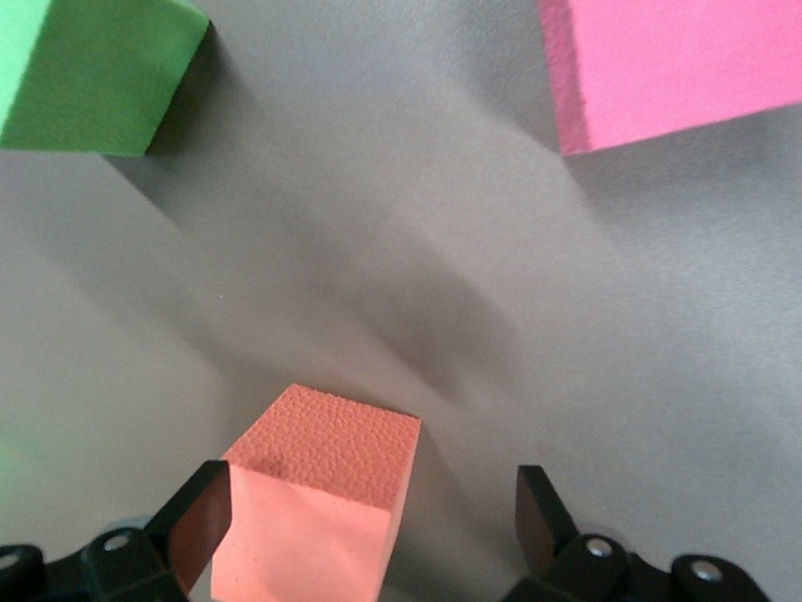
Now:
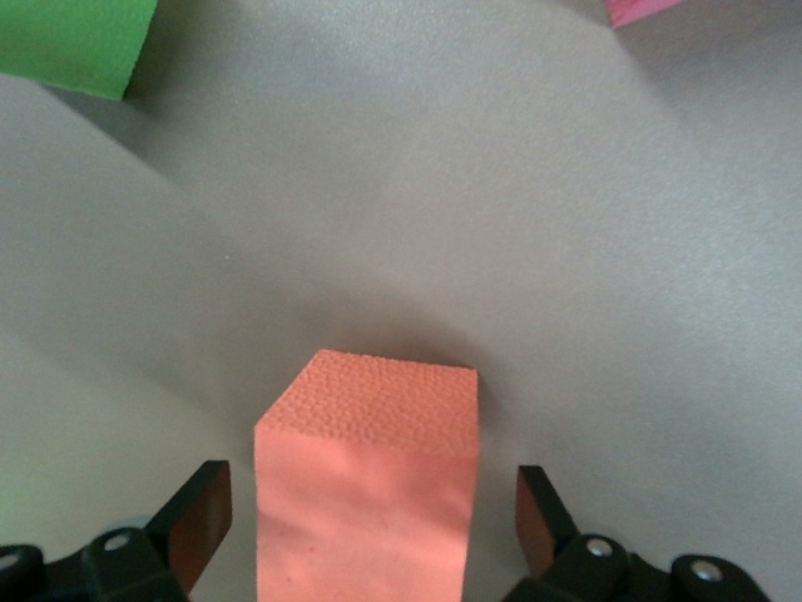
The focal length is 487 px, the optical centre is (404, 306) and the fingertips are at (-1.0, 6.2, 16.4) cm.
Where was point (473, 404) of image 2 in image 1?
[405, 456]
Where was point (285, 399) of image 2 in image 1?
[249, 435]
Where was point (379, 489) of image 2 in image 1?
[312, 522]
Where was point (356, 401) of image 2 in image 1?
[308, 443]
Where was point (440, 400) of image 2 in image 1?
[379, 449]
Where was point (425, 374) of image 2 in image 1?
[375, 420]
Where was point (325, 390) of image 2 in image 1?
[285, 429]
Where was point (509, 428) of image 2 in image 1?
[447, 474]
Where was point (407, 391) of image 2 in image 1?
[354, 437]
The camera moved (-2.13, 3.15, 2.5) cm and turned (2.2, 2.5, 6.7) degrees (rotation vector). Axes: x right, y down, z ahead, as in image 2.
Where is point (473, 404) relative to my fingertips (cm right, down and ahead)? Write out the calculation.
Match in image 1: (405, 456)
Lens distortion: small
With the camera's turn undone = (405, 456) rotated by (-2.2, -2.5, -6.7) degrees = (402, 477)
Shift in y = 477 − 404 = 73 px
Pixels from centre = 477 − 306 = 171 px
Depth = (focal length × move down − pixels from centre × move ahead) ÷ shift = (487 × 3.15 − 171 × 2.5) ÷ 73 = (1534.05 − 427.5) ÷ 73 = 1106.55 ÷ 73 = 15.2 cm
Right of the camera = (x − centre x) × depth ÷ focal length = (473 − 404) × 15.2 ÷ 487 = 2.2 cm
Down from the camera = (y − centre y) × depth ÷ focal length = (404 − 306) × 15.2 ÷ 487 = 3.1 cm
Offset = (right, down, depth) − fingertips = (2.2, 3.1, 15.2) − (-1.0, 6.2, 16.4) = (3.2, -3.1, -1.2) cm
Between the fingers? no
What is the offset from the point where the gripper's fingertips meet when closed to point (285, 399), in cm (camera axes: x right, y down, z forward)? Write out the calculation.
Match in image 1: (249, 435)
Lens distortion: small
With the camera's turn undone = (249, 435) rotated by (-2.2, -2.5, -6.7) degrees = (241, 476)
Shift in y = 476 − 399 = 77 px
Pixels from centre = 476 − 306 = 170 px
Depth = (focal length × move down − pixels from centre × move ahead) ÷ shift = (487 × 3.15 − 170 × 2.5) ÷ 77 = (1534.05 − 425) ÷ 77 = 1109.05 ÷ 77 = 14.4 cm
Right of the camera = (x − centre x) × depth ÷ focal length = (285 − 404) × 14.4 ÷ 487 = -3.5 cm
Down from the camera = (y − centre y) × depth ÷ focal length = (399 − 306) × 14.4 ÷ 487 = 2.7 cm
Offset = (right, down, depth) − fingertips = (-3.5, 2.7, 14.4) − (-1.0, 6.2, 16.4) = (-2.5, -3.5, -2.0) cm
Between the fingers? no
